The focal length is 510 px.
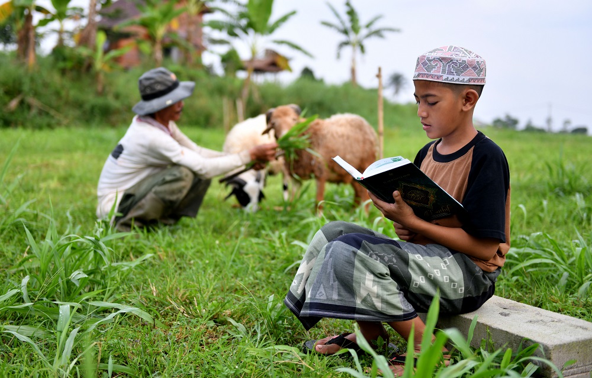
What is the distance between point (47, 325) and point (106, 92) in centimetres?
1445

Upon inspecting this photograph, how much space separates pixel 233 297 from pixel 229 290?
0.58 ft

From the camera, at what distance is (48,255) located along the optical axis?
8.78ft

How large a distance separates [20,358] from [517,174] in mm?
7025

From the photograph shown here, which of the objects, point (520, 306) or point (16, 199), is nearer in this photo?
point (520, 306)

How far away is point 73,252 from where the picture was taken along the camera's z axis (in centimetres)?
273

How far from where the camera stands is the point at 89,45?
50.6 ft

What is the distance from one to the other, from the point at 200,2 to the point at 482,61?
19.2 metres

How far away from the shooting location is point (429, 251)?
2.20m

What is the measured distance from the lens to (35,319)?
8.00 feet

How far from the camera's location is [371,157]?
225 inches

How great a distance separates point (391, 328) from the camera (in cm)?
280

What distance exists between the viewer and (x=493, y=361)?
2090mm

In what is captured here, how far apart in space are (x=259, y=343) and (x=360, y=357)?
0.48 meters

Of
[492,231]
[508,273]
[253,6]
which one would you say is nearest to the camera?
[492,231]

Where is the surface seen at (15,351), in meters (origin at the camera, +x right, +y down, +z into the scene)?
(-1.21, 0.70, 2.19)

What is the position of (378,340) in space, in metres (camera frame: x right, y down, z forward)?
(0.36, 0.66, 2.23)

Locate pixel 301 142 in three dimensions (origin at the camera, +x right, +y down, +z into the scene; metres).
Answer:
(0.06, -0.46, 5.04)

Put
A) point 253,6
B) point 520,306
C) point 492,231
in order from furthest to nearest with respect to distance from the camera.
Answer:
point 253,6 → point 520,306 → point 492,231

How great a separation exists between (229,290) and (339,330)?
792 mm

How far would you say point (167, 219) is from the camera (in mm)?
4750

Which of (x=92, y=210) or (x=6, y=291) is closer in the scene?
(x=6, y=291)

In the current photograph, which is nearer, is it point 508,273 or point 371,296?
point 371,296
